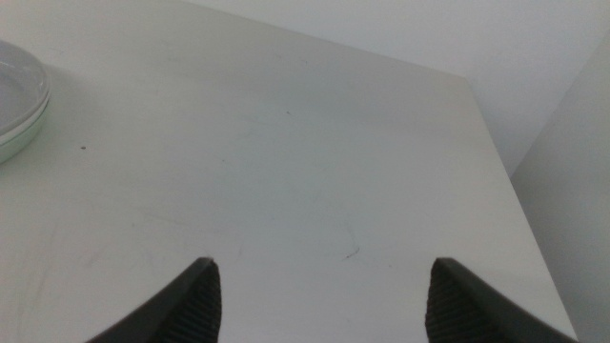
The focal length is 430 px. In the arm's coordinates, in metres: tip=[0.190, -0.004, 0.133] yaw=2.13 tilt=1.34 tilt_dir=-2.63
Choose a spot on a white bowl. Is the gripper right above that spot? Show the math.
White bowl: pixel (24, 79)
Going straight down, the gripper lands: below the image
Offset right in the image ≈ -0.229 m
Offset up in the image ≈ 0.260 m
Image right, in the arm's axes = (cos(yaw), sin(yaw)) = (cos(2.13), sin(2.13)) = (-0.531, 0.848)
Image up, in the arm's axes = (-sin(yaw), cos(yaw)) = (-0.848, -0.531)
Move = offset right * image right + offset up * image up = -0.229 * (-0.531, 0.848) + 0.260 * (-0.848, -0.531) = (-0.099, -0.332) m
Target = tip + move = (0.190, -0.004) + (-0.099, -0.332) = (0.091, -0.336) m
Distance to move = sqrt((-0.099)^2 + (-0.332)^2) = 0.346 m
Lined up (within 0.02 m)? 0.346 >= 0.02, so no
